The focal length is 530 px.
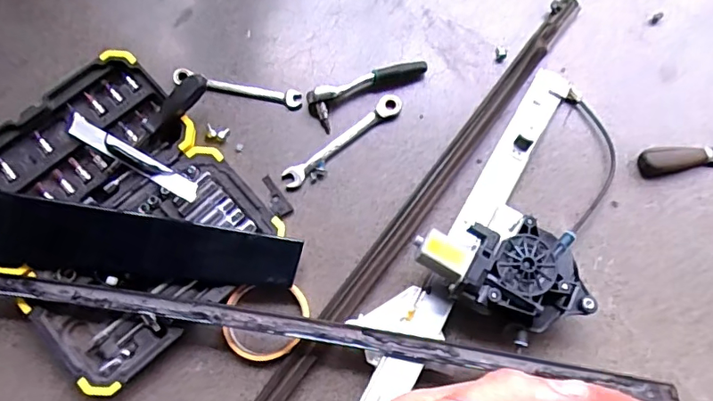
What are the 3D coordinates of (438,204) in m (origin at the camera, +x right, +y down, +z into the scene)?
(0.096, 0.005, 0.623)

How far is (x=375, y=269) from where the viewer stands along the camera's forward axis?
0.59 metres

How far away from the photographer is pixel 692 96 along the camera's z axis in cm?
67.1

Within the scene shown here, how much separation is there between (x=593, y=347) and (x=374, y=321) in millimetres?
248

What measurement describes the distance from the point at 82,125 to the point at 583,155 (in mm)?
589

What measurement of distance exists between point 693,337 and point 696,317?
23mm

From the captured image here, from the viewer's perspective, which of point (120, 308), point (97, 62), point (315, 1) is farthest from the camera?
point (315, 1)

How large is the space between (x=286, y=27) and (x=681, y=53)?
50.8 cm

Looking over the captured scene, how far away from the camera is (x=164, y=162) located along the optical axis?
0.59m

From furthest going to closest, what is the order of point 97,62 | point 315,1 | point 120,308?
point 315,1, point 97,62, point 120,308

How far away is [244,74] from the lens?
2.125 feet

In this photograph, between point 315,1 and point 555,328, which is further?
point 315,1

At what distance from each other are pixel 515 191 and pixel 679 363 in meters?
0.26

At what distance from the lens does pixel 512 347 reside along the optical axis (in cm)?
56.9

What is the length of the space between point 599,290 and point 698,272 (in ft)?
0.40

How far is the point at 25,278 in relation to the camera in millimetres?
550

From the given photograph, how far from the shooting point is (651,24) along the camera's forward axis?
68.3 centimetres

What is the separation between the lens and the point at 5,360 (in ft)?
1.84

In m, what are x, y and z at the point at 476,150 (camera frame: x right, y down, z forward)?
(0.145, -0.061, 0.637)

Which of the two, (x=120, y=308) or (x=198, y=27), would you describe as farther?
(x=198, y=27)

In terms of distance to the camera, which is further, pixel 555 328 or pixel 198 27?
pixel 198 27

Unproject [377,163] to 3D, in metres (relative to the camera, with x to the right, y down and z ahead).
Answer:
(0.025, -0.044, 0.632)

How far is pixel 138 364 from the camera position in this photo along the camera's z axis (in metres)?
0.54
